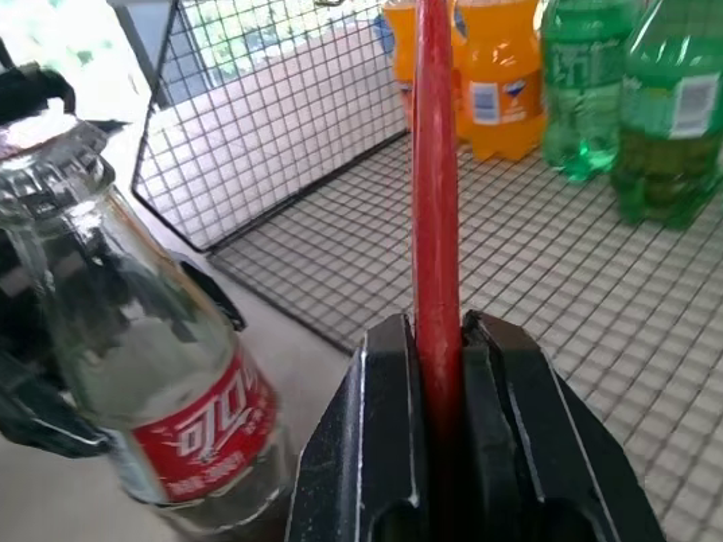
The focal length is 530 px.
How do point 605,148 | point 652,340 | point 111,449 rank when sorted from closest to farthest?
point 111,449, point 652,340, point 605,148

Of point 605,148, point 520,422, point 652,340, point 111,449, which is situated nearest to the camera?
point 520,422

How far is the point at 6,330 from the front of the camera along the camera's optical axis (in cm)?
18.1

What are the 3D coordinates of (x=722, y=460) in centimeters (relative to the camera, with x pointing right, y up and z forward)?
(14.3, -7.5, 20.1)

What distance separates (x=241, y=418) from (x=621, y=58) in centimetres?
29.0

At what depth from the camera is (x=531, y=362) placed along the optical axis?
73 millimetres

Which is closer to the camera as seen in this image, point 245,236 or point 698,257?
point 698,257

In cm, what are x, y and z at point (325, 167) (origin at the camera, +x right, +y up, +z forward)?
(-3.0, 8.7, 44.5)

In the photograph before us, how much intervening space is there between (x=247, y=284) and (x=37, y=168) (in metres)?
0.218

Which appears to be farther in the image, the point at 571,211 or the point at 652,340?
the point at 571,211

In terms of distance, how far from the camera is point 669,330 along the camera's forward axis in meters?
0.256

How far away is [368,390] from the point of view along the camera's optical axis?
0.222ft

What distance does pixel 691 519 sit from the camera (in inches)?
7.32

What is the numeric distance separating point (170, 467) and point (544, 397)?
0.411ft

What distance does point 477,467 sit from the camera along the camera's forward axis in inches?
2.38

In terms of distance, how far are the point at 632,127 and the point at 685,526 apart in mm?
197

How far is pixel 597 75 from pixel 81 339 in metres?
0.305

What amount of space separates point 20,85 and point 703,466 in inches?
11.42

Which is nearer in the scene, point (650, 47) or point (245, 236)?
point (650, 47)

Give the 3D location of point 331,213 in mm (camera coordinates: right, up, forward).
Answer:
(-21, 43, 392)

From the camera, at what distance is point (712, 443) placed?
207 millimetres

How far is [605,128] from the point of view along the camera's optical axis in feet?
1.089

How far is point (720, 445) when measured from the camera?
0.675ft
